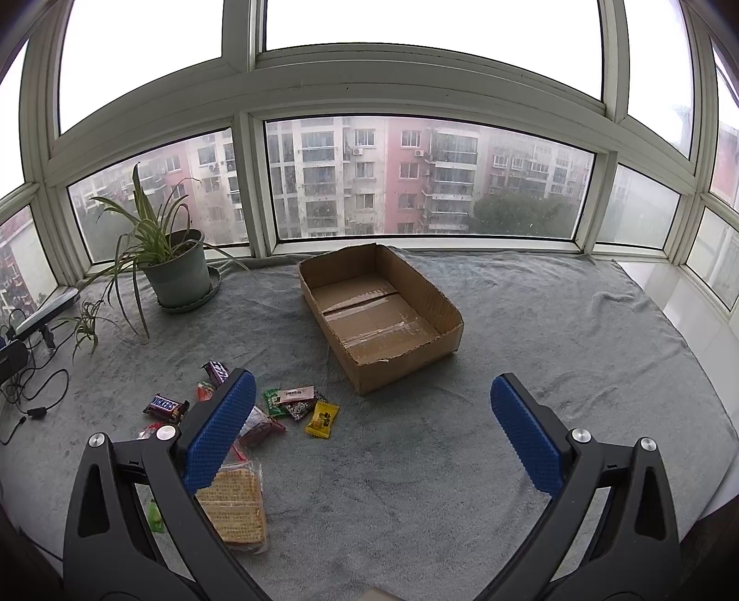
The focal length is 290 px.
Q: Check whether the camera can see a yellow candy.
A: yes
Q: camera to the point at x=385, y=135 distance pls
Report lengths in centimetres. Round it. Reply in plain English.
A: 52cm.
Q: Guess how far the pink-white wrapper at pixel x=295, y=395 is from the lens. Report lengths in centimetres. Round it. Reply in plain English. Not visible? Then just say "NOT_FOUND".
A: About 33cm.
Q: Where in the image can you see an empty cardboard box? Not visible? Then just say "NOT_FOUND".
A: x=439, y=296
